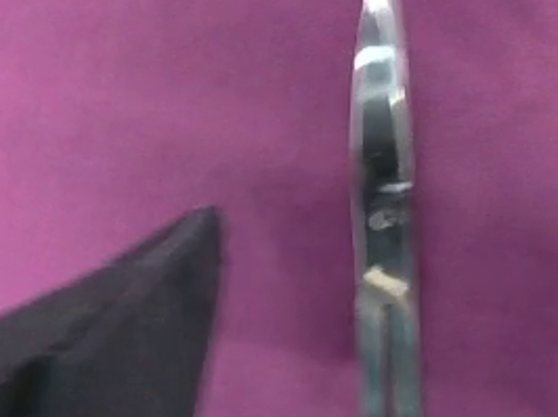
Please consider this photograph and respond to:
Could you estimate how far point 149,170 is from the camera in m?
0.175

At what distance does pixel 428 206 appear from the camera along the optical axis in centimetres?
16.0

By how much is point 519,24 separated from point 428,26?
0.055 feet

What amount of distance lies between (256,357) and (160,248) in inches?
2.40

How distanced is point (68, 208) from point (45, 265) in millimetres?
15

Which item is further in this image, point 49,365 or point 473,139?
point 473,139

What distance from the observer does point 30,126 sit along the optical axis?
7.05 inches

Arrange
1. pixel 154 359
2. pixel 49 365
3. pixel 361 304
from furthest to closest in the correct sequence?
pixel 361 304
pixel 154 359
pixel 49 365

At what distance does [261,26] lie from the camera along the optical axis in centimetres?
15.9

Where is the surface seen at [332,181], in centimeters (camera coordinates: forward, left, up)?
(16.4, -1.1, 0.5)

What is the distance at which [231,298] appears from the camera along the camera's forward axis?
178mm

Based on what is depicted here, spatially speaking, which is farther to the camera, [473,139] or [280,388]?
[280,388]

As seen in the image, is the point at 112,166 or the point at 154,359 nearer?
the point at 154,359

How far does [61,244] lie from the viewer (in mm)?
186

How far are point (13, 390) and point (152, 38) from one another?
10.0cm

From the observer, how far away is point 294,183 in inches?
6.55

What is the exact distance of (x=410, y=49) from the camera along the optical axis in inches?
5.98

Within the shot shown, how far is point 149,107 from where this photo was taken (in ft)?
0.559

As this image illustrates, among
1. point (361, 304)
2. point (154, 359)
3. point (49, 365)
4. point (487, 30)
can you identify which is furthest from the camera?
point (361, 304)

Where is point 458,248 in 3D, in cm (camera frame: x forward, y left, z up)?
(16.1, -3.5, -0.8)

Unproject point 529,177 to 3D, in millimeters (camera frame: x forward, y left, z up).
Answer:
(153, -48, 6)
